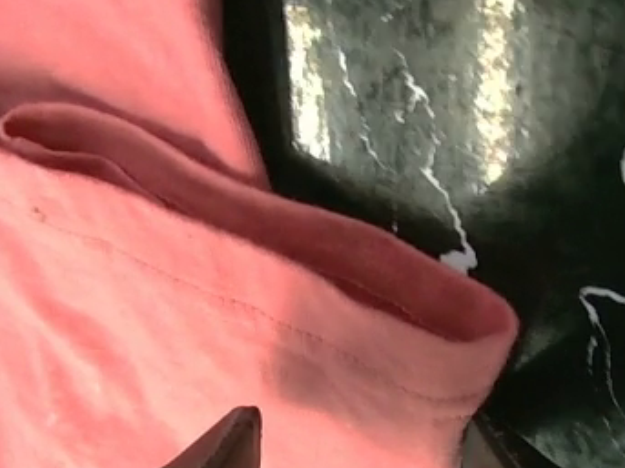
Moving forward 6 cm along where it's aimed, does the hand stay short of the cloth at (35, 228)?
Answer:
No
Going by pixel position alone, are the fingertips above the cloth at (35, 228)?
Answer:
No.
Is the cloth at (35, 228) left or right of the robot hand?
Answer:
Left, that's it.
